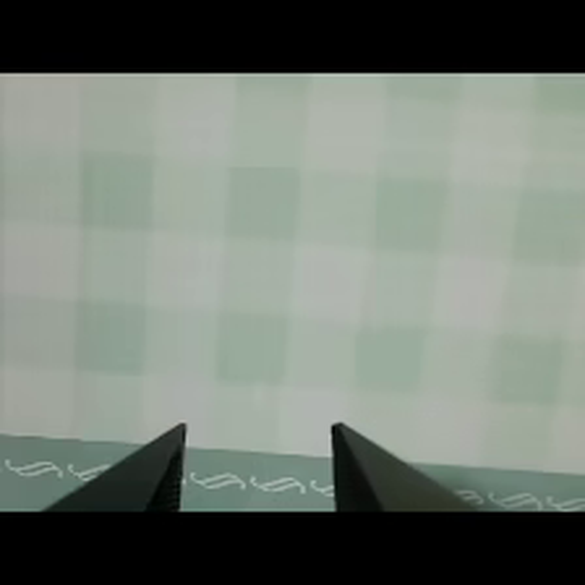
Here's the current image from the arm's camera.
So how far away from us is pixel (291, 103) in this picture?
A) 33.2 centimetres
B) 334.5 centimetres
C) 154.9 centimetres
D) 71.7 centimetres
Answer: A) 33.2 centimetres
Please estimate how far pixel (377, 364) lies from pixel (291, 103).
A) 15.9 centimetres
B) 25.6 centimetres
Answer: A) 15.9 centimetres
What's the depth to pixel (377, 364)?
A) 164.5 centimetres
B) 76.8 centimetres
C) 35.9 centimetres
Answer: C) 35.9 centimetres
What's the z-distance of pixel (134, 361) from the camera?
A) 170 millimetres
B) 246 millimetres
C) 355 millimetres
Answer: C) 355 millimetres
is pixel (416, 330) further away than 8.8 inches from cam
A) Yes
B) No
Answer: A) Yes
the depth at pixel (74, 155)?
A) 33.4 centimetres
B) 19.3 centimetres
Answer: A) 33.4 centimetres
